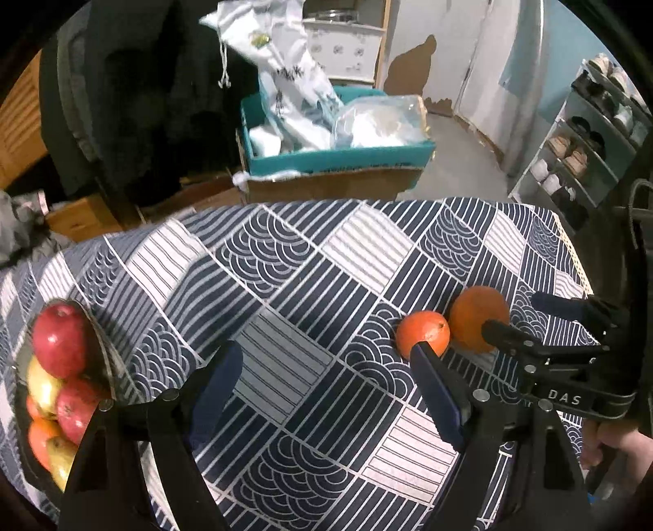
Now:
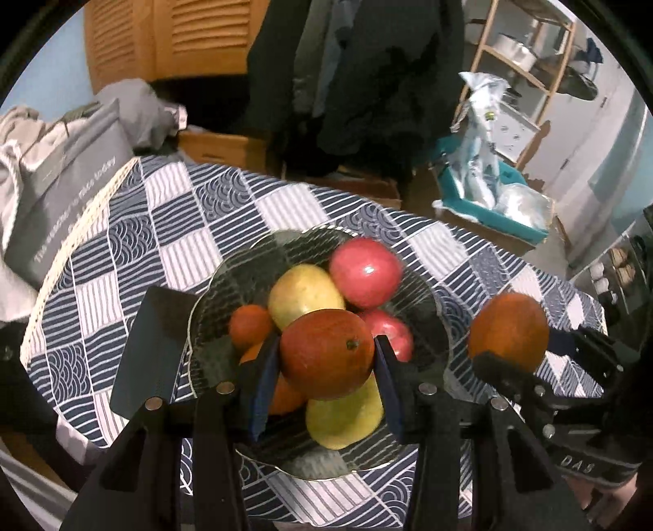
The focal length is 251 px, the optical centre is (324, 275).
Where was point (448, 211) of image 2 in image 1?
[251, 181]
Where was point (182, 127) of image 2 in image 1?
[45, 211]
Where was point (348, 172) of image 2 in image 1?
[190, 181]
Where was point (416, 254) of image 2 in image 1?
[135, 283]
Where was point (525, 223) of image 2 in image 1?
[390, 143]
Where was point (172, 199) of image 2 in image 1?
[11, 308]
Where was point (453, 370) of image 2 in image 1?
hidden
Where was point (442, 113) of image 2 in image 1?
[216, 73]
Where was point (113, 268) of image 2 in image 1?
out of view
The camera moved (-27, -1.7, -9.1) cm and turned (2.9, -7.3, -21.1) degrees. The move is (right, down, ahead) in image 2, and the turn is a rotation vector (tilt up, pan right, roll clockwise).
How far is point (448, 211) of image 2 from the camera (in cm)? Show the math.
In image 1: (251, 181)
Lens distortion: too large to triangulate
Depth ~ 46.9 cm
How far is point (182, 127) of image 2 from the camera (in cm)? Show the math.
In image 1: (45, 211)
Lens distortion: too large to triangulate
Depth ~ 60.9 cm
